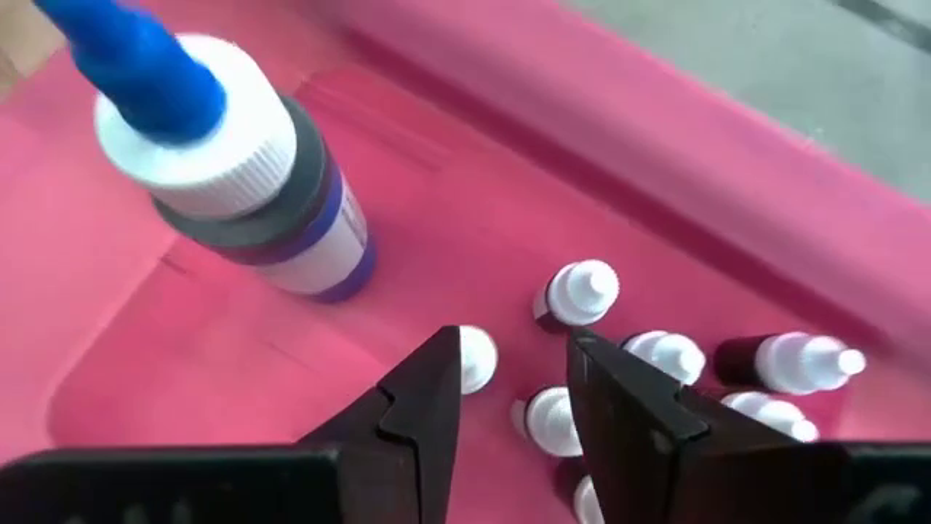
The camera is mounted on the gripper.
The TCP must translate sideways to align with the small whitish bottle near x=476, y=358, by 1 centimetre to the left.
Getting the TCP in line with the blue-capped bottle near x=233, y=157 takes 5 centimetres to the left and 5 centimetres up.
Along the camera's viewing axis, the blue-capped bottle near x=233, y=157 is 7 centimetres out.
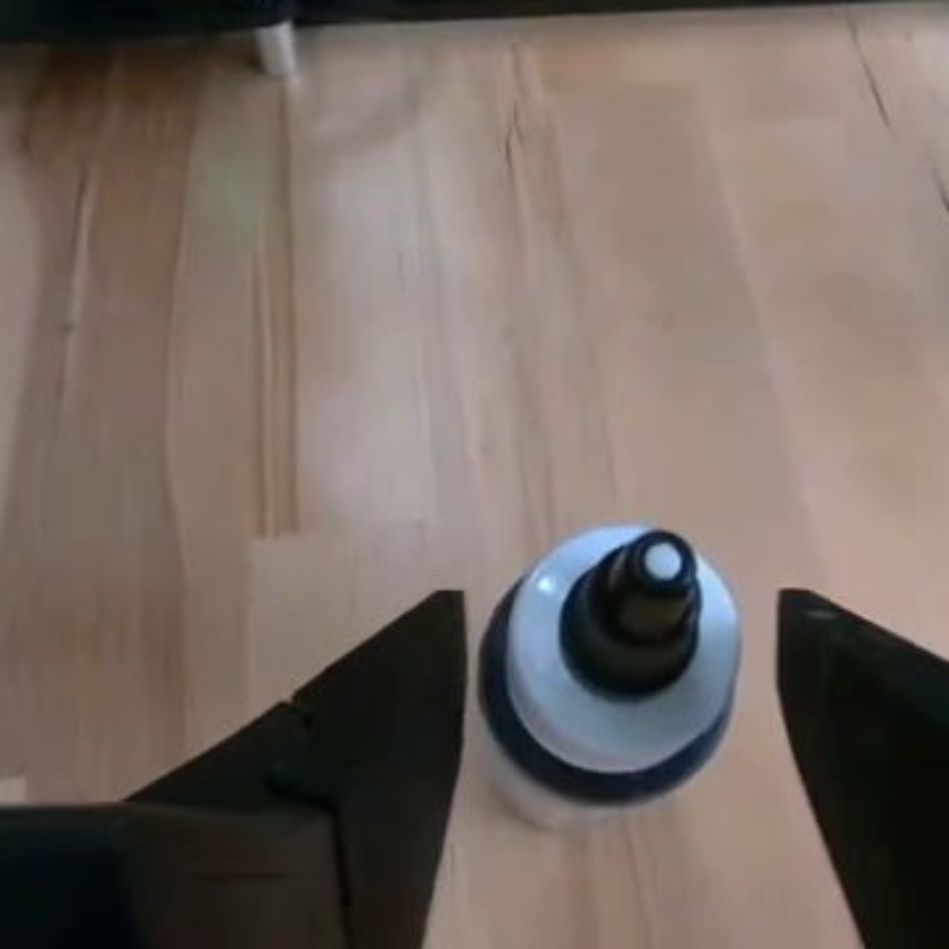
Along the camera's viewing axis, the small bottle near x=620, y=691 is 9 centimetres out.
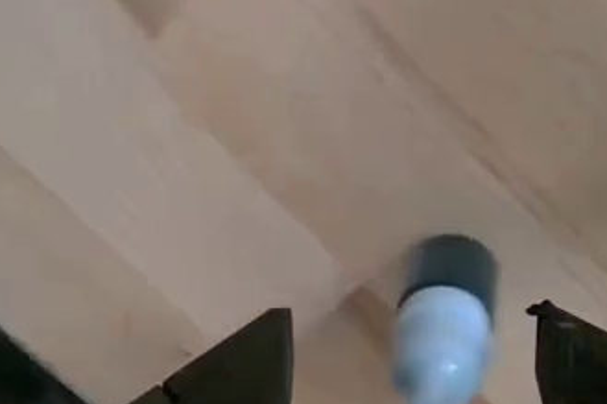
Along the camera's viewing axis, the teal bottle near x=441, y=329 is 10 centimetres out.
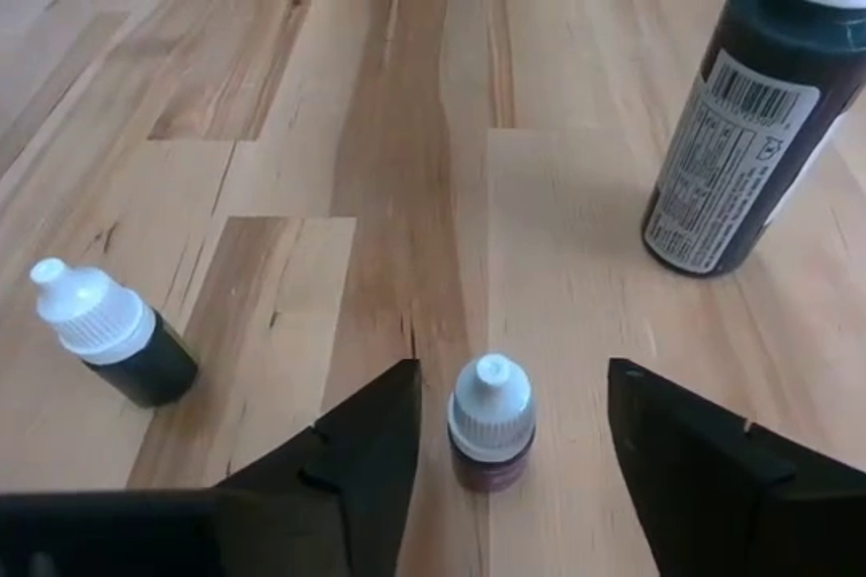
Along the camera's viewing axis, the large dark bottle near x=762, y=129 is 12 centimetres out.
